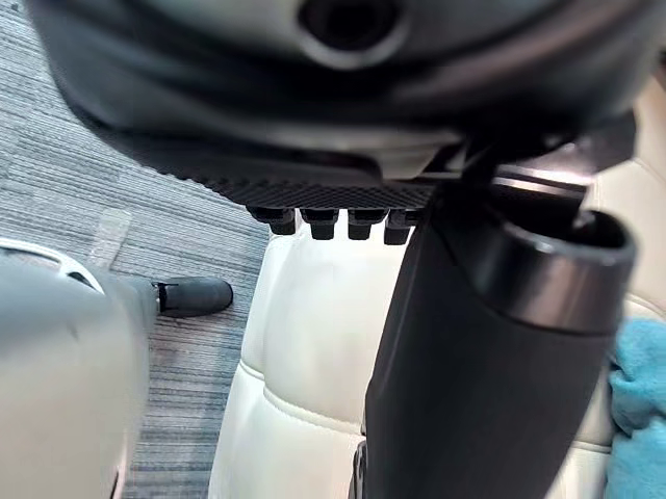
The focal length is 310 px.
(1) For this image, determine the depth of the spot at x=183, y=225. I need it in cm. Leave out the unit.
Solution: 55.0
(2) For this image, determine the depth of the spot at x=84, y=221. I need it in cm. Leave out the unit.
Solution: 49.8
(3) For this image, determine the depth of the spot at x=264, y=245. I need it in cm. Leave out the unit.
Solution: 60.1
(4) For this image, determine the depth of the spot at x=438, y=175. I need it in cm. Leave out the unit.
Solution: 5.4
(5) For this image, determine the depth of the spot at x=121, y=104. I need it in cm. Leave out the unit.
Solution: 4.5
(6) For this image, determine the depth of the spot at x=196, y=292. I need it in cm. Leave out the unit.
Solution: 52.1
